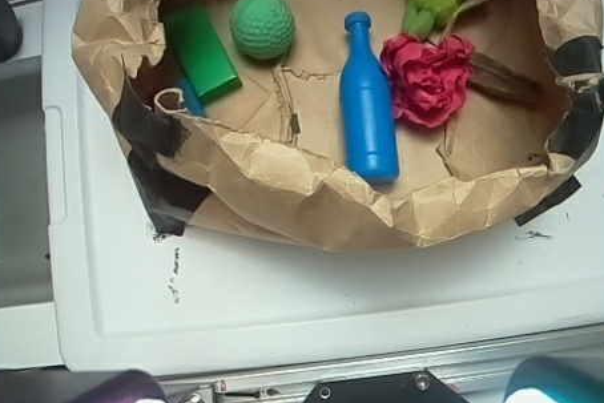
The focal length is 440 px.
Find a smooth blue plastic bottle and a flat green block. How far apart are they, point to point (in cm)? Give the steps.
Smooth blue plastic bottle: at (367, 100), depth ≈ 26.7 cm
Flat green block: at (201, 49), depth ≈ 28.4 cm
Difference in the image plane ≈ 11.4 cm
Depth difference = 28.4 - 26.7 = 1.7 cm
Straight-line distance = sqrt(difference in the image plane^2 + depth difference^2) = sqrt(11.4^2 + 1.7^2) = 11.5 cm
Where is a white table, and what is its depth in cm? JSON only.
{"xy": [358, 295], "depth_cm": 28.2}
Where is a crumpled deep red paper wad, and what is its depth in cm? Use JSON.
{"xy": [427, 76], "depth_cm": 25.7}
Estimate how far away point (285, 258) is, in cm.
28.4
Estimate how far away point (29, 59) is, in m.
0.310
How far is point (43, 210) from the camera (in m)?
0.309
